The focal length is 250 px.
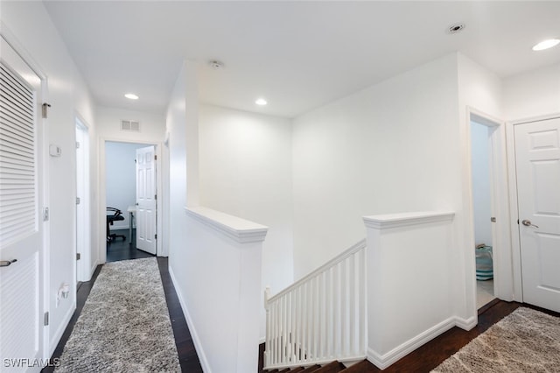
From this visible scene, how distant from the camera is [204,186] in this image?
3.86m

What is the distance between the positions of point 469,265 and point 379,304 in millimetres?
1116

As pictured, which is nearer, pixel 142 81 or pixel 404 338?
pixel 404 338

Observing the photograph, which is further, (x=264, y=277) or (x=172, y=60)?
(x=264, y=277)

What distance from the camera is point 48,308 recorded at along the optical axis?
1850 millimetres

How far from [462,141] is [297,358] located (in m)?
2.57

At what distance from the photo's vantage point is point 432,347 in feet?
6.60

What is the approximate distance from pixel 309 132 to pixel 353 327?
10.0ft

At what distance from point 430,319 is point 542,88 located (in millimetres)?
2674

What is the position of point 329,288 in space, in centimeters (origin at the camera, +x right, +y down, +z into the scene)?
(42, 87, 209)

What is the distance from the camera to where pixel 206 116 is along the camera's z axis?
3857 millimetres

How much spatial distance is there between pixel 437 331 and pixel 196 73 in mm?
3384

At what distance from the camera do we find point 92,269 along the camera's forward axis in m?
3.56

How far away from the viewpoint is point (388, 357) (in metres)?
1.83

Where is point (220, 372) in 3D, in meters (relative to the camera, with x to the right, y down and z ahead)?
(-0.37, 1.13, 1.50)

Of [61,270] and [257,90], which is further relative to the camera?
[257,90]

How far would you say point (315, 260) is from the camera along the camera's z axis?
4.04m

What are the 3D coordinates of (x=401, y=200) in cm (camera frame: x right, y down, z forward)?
(137, 15, 278)

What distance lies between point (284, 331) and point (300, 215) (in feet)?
7.51

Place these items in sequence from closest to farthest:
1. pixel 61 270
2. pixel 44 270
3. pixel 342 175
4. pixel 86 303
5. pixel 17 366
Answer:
pixel 17 366, pixel 44 270, pixel 61 270, pixel 86 303, pixel 342 175

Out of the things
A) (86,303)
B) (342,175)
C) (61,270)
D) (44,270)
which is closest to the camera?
(44,270)

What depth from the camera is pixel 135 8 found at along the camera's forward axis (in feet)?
5.76

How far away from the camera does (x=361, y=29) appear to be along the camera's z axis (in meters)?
1.98
